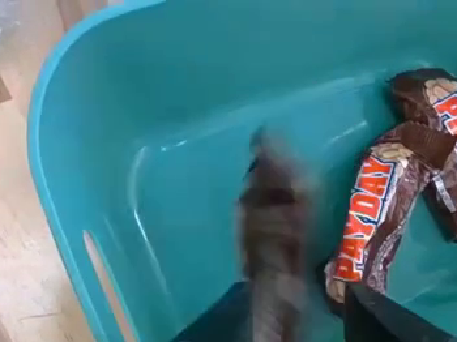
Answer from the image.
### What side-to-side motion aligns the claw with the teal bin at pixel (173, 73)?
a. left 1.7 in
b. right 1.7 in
a

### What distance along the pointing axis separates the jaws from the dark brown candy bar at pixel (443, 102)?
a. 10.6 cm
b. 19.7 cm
a

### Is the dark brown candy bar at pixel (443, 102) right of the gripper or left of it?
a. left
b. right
b

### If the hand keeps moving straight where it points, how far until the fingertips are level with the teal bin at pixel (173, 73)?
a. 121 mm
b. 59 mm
b

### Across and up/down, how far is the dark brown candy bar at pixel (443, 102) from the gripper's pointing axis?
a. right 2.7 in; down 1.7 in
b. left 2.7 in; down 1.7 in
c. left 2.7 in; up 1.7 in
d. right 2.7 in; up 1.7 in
d

